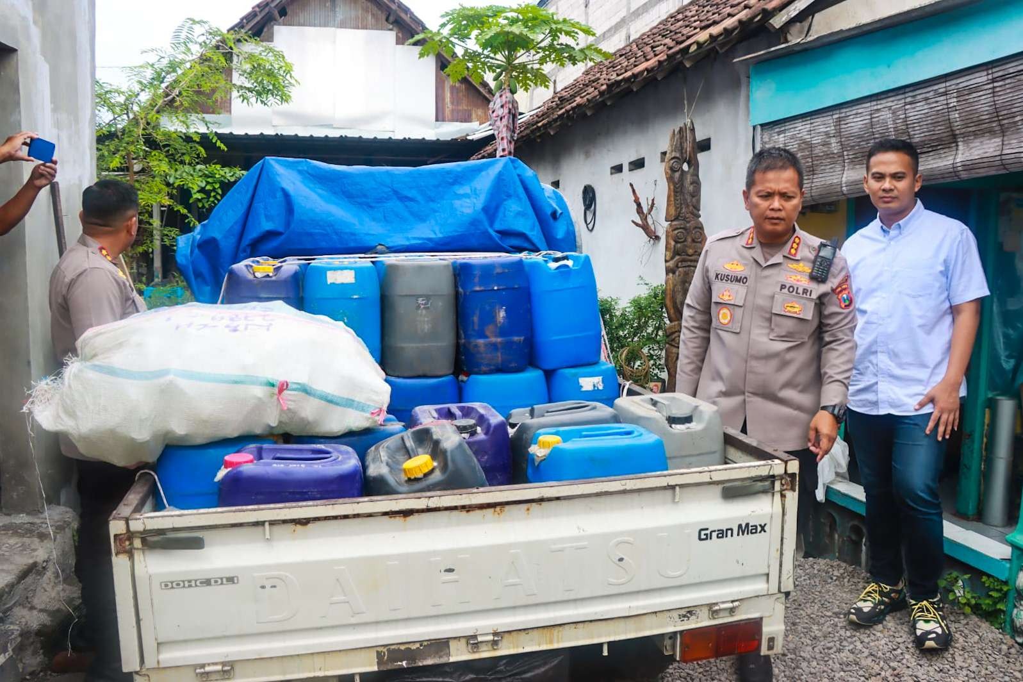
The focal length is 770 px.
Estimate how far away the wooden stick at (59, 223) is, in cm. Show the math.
Edge pixels: (53, 181), (63, 254)
Actual size ≈ 34.5 cm
Apparent size = sqrt((63 - 53)^2 + (254 - 181)^2) = 74 px
Distance from the camera = focal length * actual size / apparent size = 770 * 34.5 / 74 = 359.0 cm
